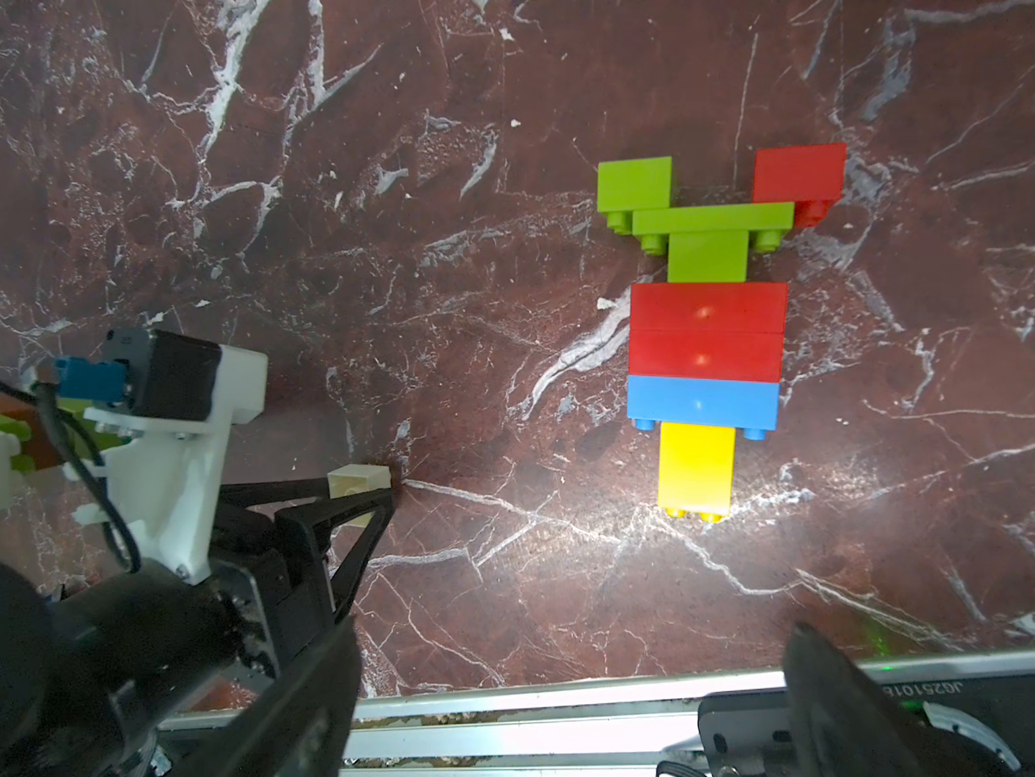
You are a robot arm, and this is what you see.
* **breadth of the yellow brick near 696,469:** 3 centimetres
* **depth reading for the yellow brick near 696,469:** 20 centimetres
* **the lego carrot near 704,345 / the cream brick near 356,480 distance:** 22 centimetres
